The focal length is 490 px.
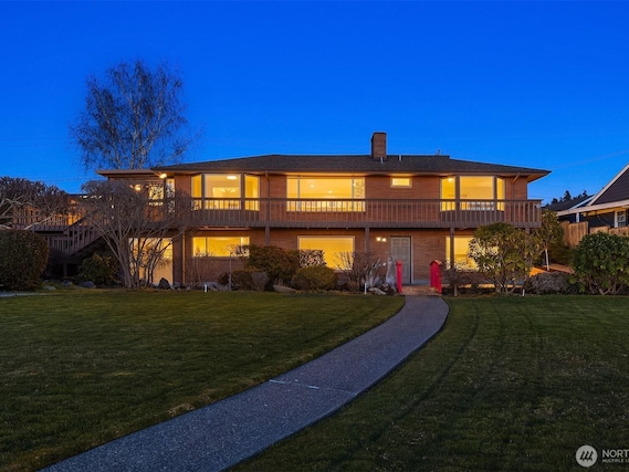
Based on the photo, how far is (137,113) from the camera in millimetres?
32327

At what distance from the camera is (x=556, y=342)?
26.7ft

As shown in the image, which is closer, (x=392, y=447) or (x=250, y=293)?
(x=392, y=447)

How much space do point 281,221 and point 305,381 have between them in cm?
1557

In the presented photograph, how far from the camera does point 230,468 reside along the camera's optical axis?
3.58 metres

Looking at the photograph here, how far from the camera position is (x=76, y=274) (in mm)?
21456

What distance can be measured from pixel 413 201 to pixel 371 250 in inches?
118

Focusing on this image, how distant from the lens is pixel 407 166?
2273 centimetres

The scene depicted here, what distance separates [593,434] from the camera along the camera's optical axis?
4.10 m

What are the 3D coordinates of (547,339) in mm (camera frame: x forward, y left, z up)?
(8329, -4033, -1796)

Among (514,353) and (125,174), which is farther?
(125,174)

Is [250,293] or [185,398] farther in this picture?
[250,293]

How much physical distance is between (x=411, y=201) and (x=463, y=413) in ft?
56.5

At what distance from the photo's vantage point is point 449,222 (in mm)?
20828

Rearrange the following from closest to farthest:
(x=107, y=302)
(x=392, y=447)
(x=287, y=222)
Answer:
(x=392, y=447) < (x=107, y=302) < (x=287, y=222)

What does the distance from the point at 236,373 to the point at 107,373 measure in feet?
5.20

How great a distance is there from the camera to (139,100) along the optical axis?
1276 inches

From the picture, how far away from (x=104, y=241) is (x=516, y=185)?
18931 mm

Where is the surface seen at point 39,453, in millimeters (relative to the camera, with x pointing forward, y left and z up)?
(3796, 2124, -1681)

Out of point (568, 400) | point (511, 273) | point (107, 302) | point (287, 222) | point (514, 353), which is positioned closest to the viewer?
point (568, 400)

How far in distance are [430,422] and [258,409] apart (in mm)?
1696

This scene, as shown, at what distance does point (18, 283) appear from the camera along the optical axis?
52.8 feet

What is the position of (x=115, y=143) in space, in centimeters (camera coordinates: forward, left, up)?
(3226, 1309, 611)
